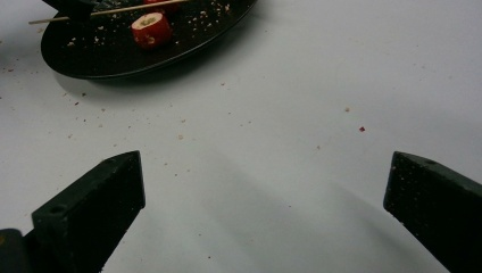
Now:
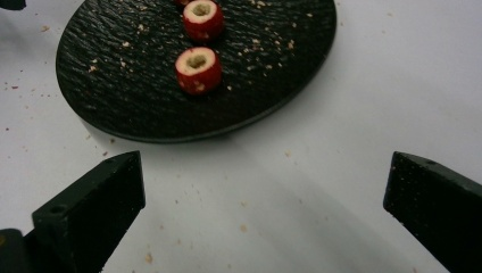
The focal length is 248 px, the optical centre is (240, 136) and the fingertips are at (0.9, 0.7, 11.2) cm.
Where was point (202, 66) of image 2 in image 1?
[151, 23]
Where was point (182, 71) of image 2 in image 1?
[135, 27]
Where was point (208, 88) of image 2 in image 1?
[158, 41]
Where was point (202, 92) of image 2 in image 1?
[154, 46]
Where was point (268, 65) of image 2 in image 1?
[209, 23]
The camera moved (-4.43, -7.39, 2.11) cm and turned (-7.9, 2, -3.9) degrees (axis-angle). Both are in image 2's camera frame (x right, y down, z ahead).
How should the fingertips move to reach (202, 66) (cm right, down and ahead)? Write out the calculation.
In image 1: (151, 23)
Lens distortion: small
With the camera's turn undone = (151, 23) rotated by (7.9, -2, 3.9) degrees = (143, -30)
Shift in y = -30 − 66 = -96 px
Pixels from centre = -30 − 136 = -166 px
Depth = (focal length × move down − pixels from centre × move ahead) ÷ shift = (248 × (-7.39) − (-166) × 2.11) ÷ (-96) = (-1832.72 − (-350.26)) ÷ (-96) = -1482.46 ÷ (-96) = 15.4 cm
Right of the camera = (x − centre x) × depth ÷ focal length = (202 − 240) × 15.4 ÷ 248 = -2.4 cm
Down from the camera = (y − centre y) × depth ÷ focal length = (66 − 136) × 15.4 ÷ 248 = -4.3 cm
Offset = (right, down, depth) − fingertips = (-2.4, -4.3, 15.4) − (0.9, 0.7, 11.2) = (-3.3, -5.0, 4.2) cm
Would closing now pinch that exact spot? no
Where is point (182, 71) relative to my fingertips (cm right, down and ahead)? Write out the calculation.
In image 1: (135, 27)
Lens distortion: small
With the camera's turn undone = (135, 27) rotated by (7.9, -2, 3.9) degrees = (126, -27)
Shift in y = -27 − 71 = -98 px
Pixels from centre = -27 − 136 = -163 px
Depth = (focal length × move down − pixels from centre × move ahead) ÷ shift = (248 × (-7.39) − (-163) × 2.11) ÷ (-98) = (-1832.72 − (-343.93)) ÷ (-98) = -1488.79 ÷ (-98) = 15.2 cm
Right of the camera = (x − centre x) × depth ÷ focal length = (182 − 240) × 15.2 ÷ 248 = -3.6 cm
Down from the camera = (y − centre y) × depth ÷ focal length = (71 − 136) × 15.2 ÷ 248 = -4.0 cm
Offset = (right, down, depth) − fingertips = (-3.6, -4.0, 15.2) − (0.9, 0.7, 11.2) = (-4.5, -4.7, 4.0) cm
Would closing now pinch that exact spot? no
